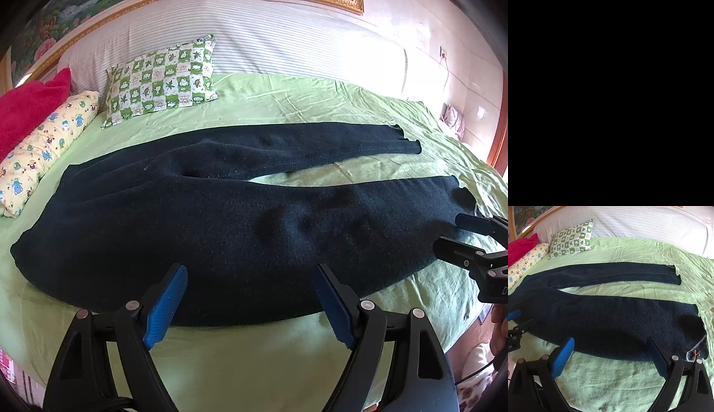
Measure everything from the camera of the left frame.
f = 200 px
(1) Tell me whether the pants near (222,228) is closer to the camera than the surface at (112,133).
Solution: Yes.
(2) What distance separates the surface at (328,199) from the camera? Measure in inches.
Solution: 7.3 in.
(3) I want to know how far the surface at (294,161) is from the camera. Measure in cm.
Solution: 24.5 cm.
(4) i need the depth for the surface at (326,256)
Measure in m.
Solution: 0.145 m.
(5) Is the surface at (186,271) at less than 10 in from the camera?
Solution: Yes.
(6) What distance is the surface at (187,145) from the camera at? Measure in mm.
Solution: 253 mm.
